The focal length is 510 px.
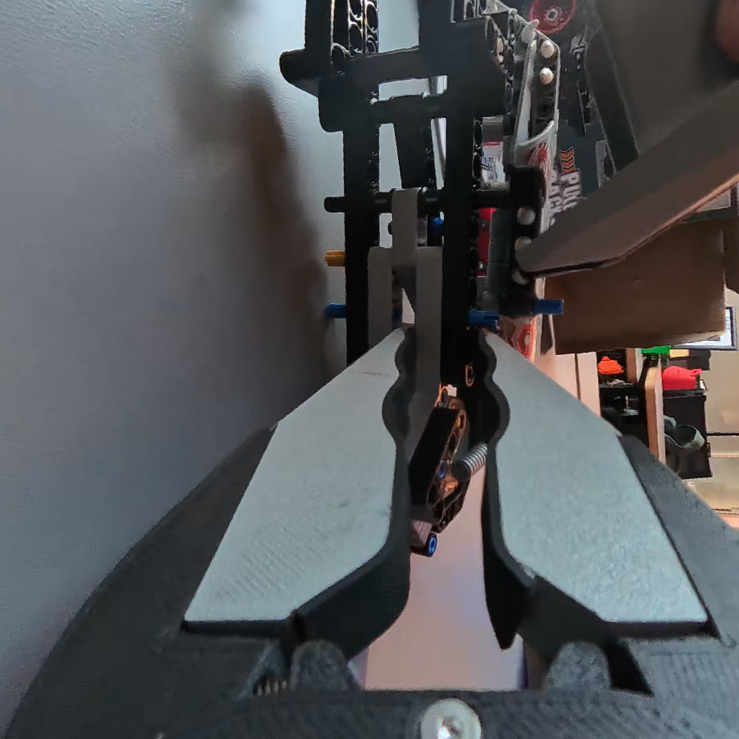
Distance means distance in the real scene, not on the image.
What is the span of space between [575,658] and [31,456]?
0.09 meters

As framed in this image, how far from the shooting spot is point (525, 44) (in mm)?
142

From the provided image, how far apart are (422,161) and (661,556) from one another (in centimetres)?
11.7

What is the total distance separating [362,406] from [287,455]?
19 mm

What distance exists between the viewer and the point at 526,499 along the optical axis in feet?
0.25

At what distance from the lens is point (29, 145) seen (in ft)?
0.32

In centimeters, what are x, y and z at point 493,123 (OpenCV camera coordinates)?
(3.6, -6.8, 13.9)

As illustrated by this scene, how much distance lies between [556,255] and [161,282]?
0.09 m

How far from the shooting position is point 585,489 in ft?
0.26

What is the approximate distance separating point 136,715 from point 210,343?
0.267ft

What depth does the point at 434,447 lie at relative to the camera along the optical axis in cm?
13.9

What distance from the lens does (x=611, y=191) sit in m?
0.12

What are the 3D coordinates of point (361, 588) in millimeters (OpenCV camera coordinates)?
(0, 30, 68)

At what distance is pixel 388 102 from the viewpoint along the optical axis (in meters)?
0.14

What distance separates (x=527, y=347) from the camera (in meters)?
0.16

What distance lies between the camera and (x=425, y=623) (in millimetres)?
204

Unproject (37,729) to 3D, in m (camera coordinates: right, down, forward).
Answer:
(-0.034, 0.038, 0.058)
